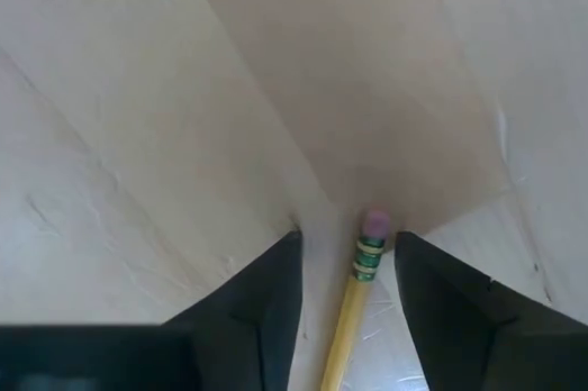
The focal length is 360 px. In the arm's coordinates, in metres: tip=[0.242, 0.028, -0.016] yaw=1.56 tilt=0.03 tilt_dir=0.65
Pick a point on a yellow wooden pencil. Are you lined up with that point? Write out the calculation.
Yellow wooden pencil: pixel (354, 312)
Spot straight below the gripper: (352, 250)
Error right in the image ≈ 0.000 m
Error up in the image ≈ -0.018 m
Image right, in the arm's axes = (cos(yaw), sin(yaw)) = (cos(1.56), sin(1.56)) = (0.011, 1.000)
Image up, in the arm's axes = (-sin(yaw), cos(yaw)) = (-1.000, 0.011)
Move = error right * image right + error up * image up = 0.000 * (0.011, 1.000) + (-0.018) * (-1.000, 0.011) = (0.018, 0.000) m
Target = tip + move = (0.242, 0.028) + (0.018, 0.000) = (0.260, 0.028) m
Length of the move = sqrt(0.018^2 + 0.000^2) = 0.018 m
Lined up (within 0.02 m)? 0.018 < 0.02, so yes
